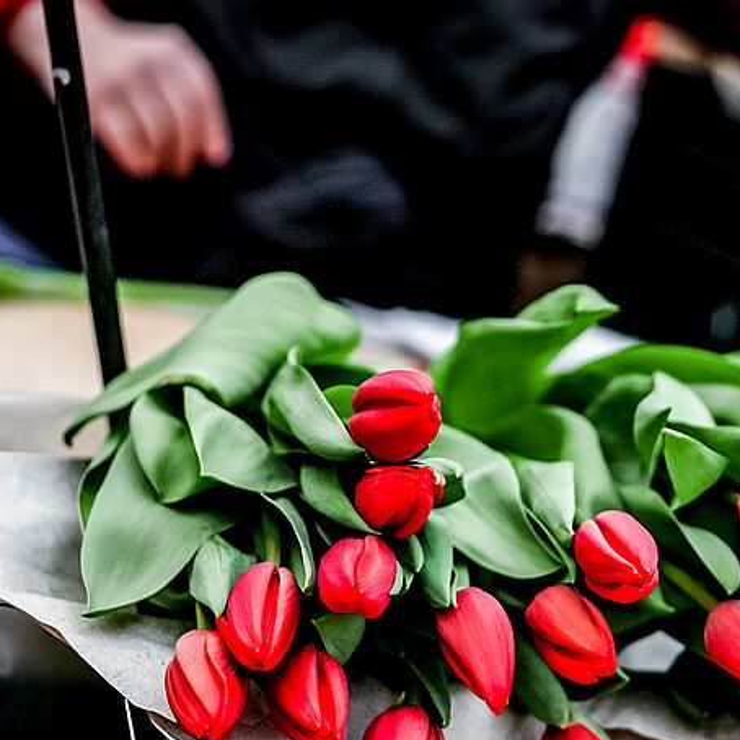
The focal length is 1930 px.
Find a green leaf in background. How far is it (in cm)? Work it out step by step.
Location: (238, 344)
Edge pixels: (66, 432), (343, 308)
Size in the image = √((343 − 66)² + (432 − 308)²) = 303 px
Actual size ≈ 12.6 cm
Depth = focal length × actual size / size in the image = 1930 × 12.6 / 303 = 80.3 cm
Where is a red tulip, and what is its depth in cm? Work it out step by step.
Location: (480, 646)
Edge pixels: (463, 589), (499, 713)
Size in the image = √((499 − 463)² + (713 − 589)²) = 129 px
Actual size ≈ 4.6 cm
Depth = focal length × actual size / size in the image = 1930 × 4.6 / 129 = 68.8 cm
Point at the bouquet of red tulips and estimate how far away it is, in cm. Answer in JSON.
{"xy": [527, 543], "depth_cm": 73.9}
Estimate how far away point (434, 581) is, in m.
0.696
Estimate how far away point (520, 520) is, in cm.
74.4
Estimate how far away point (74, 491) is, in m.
0.786
